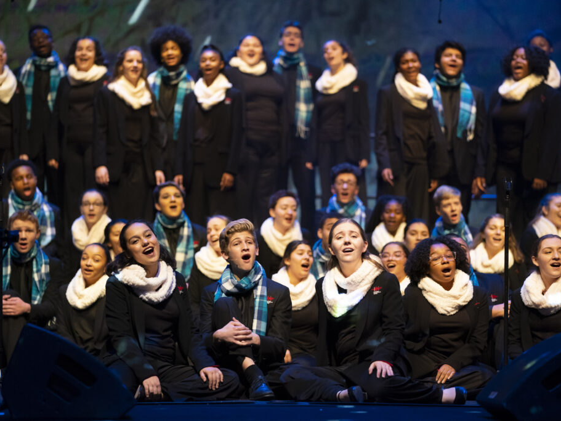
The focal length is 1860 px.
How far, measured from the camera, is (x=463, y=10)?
1867 centimetres

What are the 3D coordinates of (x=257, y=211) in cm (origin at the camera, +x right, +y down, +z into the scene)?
(-19, 1, 1524)

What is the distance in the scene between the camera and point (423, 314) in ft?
35.6

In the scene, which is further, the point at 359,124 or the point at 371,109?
the point at 371,109

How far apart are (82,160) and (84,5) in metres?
4.01

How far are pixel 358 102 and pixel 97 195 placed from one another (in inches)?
105

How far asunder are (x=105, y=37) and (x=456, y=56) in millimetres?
5026

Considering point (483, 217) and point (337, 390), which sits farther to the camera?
point (483, 217)

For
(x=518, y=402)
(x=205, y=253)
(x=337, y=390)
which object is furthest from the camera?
(x=205, y=253)

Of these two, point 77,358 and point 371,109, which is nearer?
point 77,358

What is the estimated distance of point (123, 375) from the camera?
1002 cm

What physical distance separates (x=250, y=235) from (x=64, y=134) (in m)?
4.70

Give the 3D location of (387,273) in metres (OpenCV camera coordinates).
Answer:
(0.60, 0.35, 10.50)

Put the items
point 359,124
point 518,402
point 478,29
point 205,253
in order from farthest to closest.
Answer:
point 478,29 > point 359,124 > point 205,253 > point 518,402

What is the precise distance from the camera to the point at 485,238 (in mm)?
12961

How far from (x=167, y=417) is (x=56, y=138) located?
23.6 feet

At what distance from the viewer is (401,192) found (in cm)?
1486

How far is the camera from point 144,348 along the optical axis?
34.3ft

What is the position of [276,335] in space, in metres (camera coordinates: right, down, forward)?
(-0.02, 0.71, 10.60)

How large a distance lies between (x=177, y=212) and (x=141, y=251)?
2.77m

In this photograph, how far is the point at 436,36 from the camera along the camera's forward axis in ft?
61.4

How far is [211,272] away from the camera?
41.6 feet

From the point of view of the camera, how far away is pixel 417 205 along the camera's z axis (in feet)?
48.9
